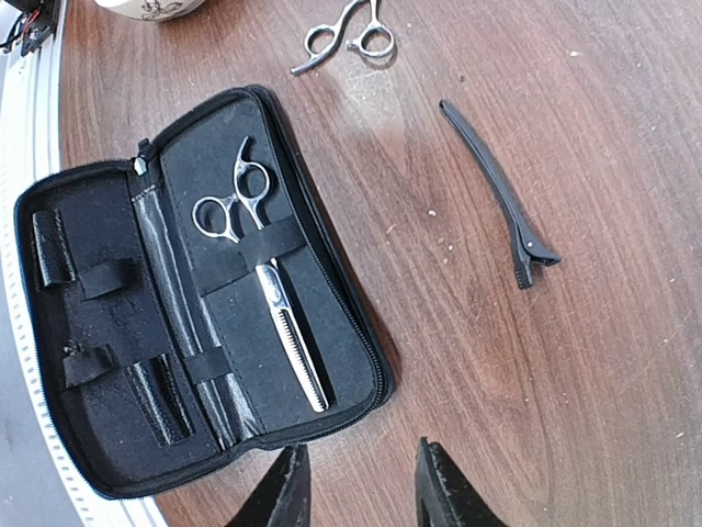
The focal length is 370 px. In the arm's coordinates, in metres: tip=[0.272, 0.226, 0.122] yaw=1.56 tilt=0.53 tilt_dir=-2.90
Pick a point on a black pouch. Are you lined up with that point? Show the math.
Black pouch: pixel (169, 379)
Spot straight below the gripper: (389, 381)
Offset right in the image ≈ -0.134 m
Offset up in the image ≈ -0.005 m
Image right, in the arm's axes = (cos(yaw), sin(yaw)) = (cos(1.56), sin(1.56)) = (0.011, 1.000)
Image up, in the arm's axes = (-sin(yaw), cos(yaw)) = (-1.000, 0.011)
Move = offset right * image right + offset up * image up = -0.134 * (0.011, 1.000) + (-0.005) * (-1.000, 0.011) = (0.004, -0.134) m
New position = tip + move = (0.272, 0.226) + (0.004, -0.134) = (0.276, 0.092) m
Length of the move = sqrt(0.004^2 + (-0.134)^2) = 0.134 m
Lined up (within 0.02 m)? 0.134 >= 0.02, so no
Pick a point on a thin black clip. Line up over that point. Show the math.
Thin black clip: pixel (528, 249)
Spot straight below the gripper: (389, 381)
Offset right in the image ≈ 0.074 m
Offset up in the image ≈ 0.067 m
Image right, in the arm's axes = (cos(yaw), sin(yaw)) = (cos(1.56), sin(1.56)) = (0.011, 1.000)
Image up, in the arm's axes = (-sin(yaw), cos(yaw)) = (-1.000, 0.011)
Move = offset right * image right + offset up * image up = 0.074 * (0.011, 1.000) + 0.067 * (-1.000, 0.011) = (-0.066, 0.075) m
New position = tip + move = (0.272, 0.226) + (-0.066, 0.075) = (0.206, 0.301) m
Length of the move = sqrt((-0.066)^2 + 0.075^2) = 0.100 m
Lined up already (within 0.02 m)? 0.100 >= 0.02, so no
